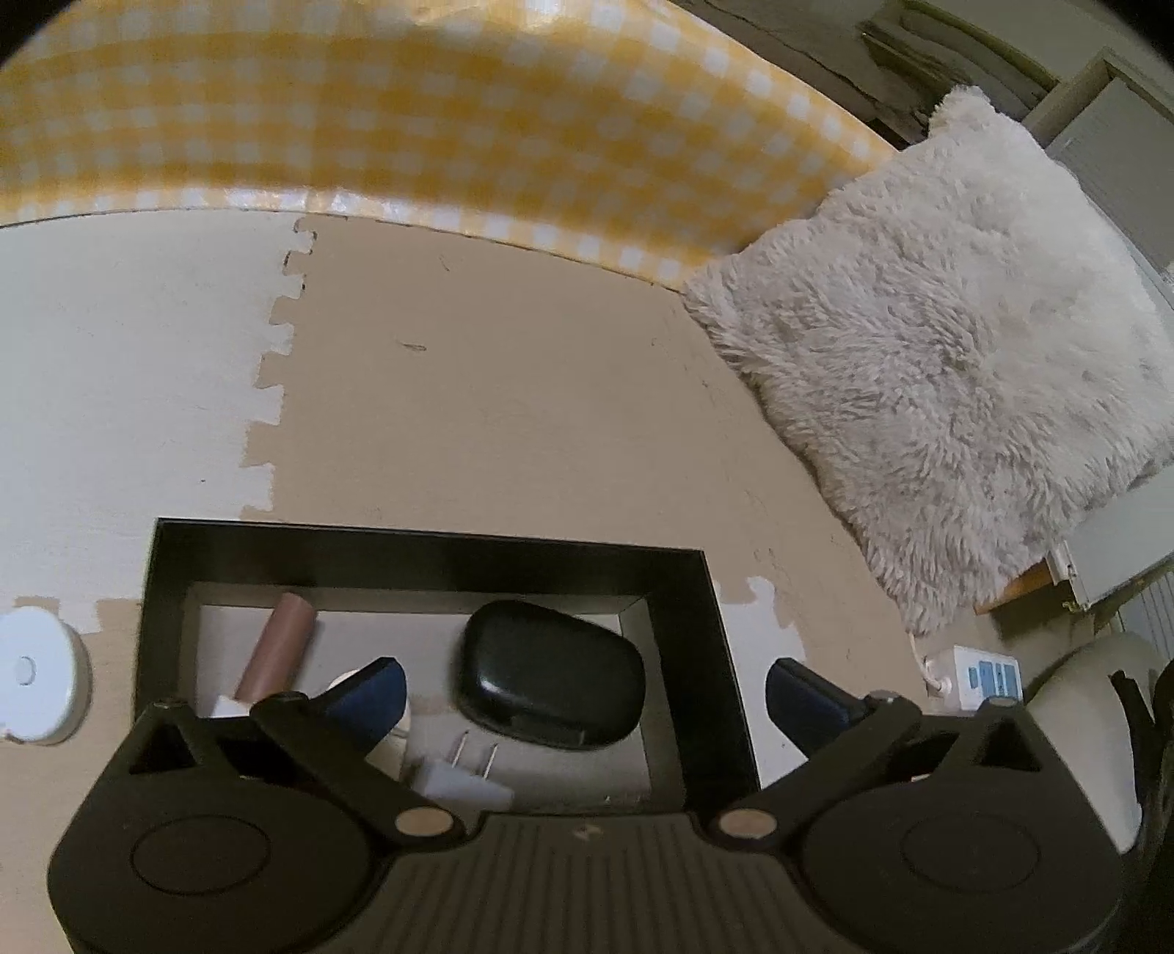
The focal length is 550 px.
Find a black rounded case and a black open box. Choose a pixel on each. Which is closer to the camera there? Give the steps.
Black rounded case: pixel (551, 683), depth ≈ 20.1 cm
Black open box: pixel (426, 547), depth ≈ 17.4 cm
Depths: 17.4 < 20.1
Closer: black open box
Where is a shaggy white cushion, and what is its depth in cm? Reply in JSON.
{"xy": [940, 353], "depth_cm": 30.4}
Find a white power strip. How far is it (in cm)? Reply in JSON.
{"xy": [984, 672], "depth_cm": 37.9}
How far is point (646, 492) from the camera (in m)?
0.317
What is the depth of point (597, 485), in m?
0.302
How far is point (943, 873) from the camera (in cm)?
4.3
